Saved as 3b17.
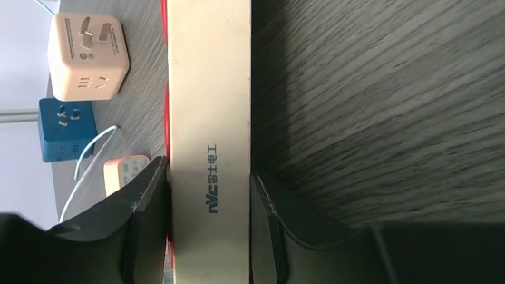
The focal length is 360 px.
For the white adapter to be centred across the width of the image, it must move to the right.
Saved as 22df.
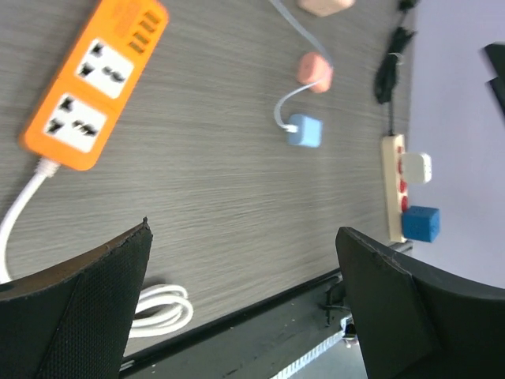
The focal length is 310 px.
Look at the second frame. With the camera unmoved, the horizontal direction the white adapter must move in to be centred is left.
